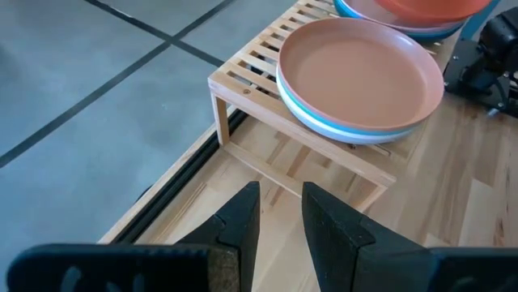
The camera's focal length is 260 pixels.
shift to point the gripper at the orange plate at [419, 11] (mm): right: 199, up: 108
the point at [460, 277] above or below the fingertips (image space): below
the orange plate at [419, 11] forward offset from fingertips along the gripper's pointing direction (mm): 288
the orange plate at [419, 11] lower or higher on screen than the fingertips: higher
